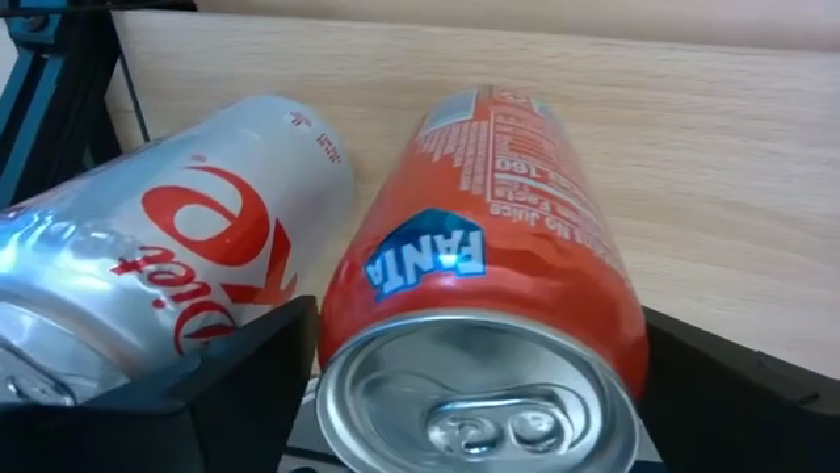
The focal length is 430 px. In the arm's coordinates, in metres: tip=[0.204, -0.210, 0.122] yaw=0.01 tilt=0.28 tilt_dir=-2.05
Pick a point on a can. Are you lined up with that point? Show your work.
Can: pixel (482, 352)
Where the gripper would land: (463, 314)
Error right in the picture ≈ 0.003 m
Error up in the picture ≈ 0.028 m, after correcting for the viewing angle (in raw pixels, the point is below the landing spot)
Picture right, in the arm's axes = (cos(yaw), sin(yaw)) = (cos(0.01), sin(0.01)) = (1.000, 0.010)
Picture up, in the arm's axes = (-sin(yaw), cos(yaw)) = (-0.010, 1.000)
Move = error right · picture right + error up · picture up = 0.003 · (1.000, 0.010) + 0.028 · (-0.010, 1.000) = (0.003, 0.028) m
New position = tip + move = (0.204, -0.210) + (0.003, 0.028) = (0.207, -0.182) m
Distance to move = √(0.003² + 0.028²) = 0.028 m
Lined up (within 0.02 m)? 0.028 ≥ 0.02, so no
